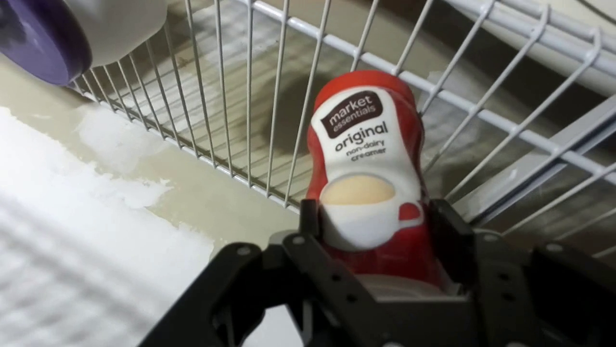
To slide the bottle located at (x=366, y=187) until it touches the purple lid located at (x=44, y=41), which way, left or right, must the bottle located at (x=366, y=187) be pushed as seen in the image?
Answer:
Left
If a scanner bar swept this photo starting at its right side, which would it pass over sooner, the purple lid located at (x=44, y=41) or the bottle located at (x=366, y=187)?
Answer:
The bottle
